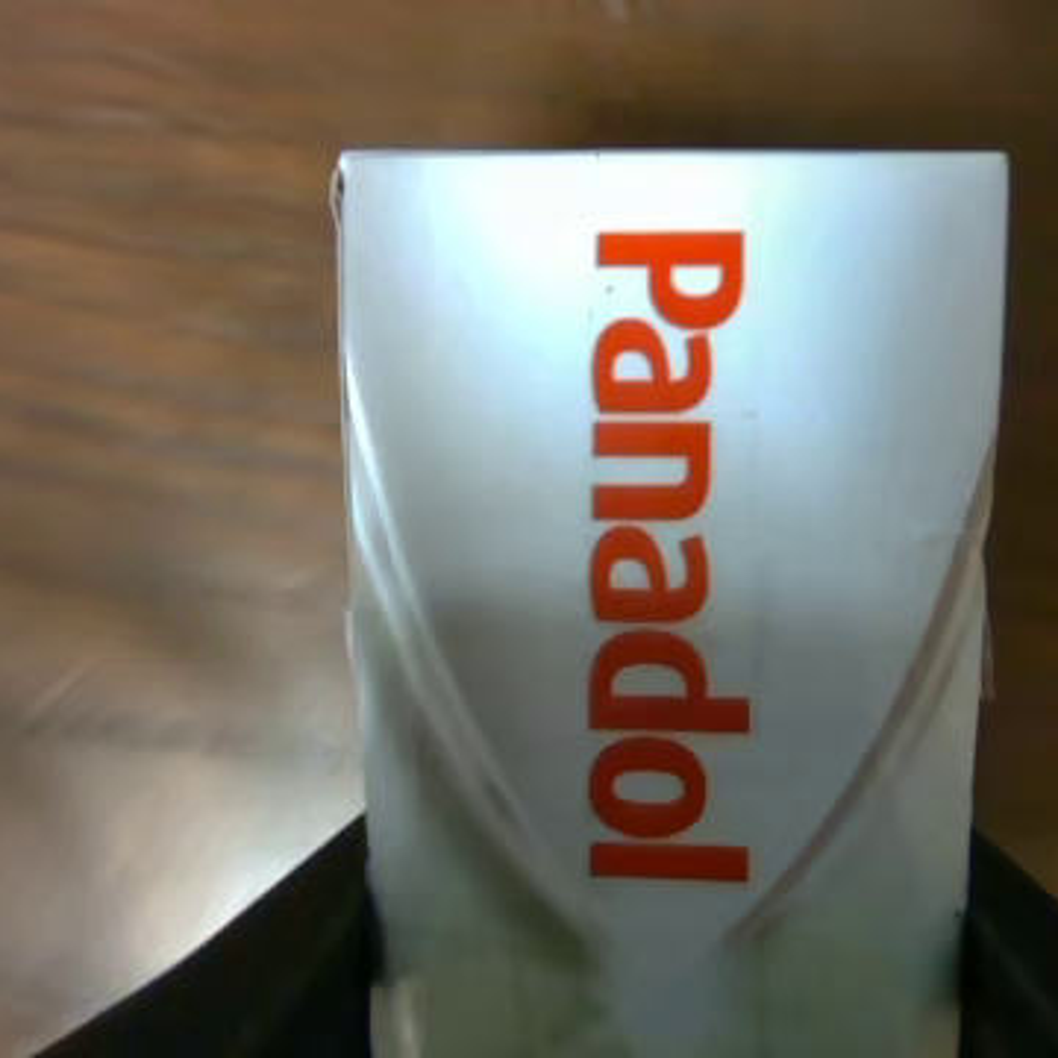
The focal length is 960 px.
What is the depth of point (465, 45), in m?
0.10
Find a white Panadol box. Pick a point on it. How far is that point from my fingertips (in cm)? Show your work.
Where the fingertips would meet: at (659, 875), depth ≈ 9.5 cm
White Panadol box: at (674, 339), depth ≈ 7.2 cm
Forward = object depth − fingertip depth = 7.2 − 9.5 = -2.3 cm
Right of the fingertips ≈ 0.1 cm
Down from the fingertips ≈ -4.9 cm
Distance = √(forward² + right² + down²) = √((-2.3)² + 0.1² + (-4.9)²) = 5.4 cm
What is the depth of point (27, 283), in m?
0.11
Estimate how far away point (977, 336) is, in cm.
7.0
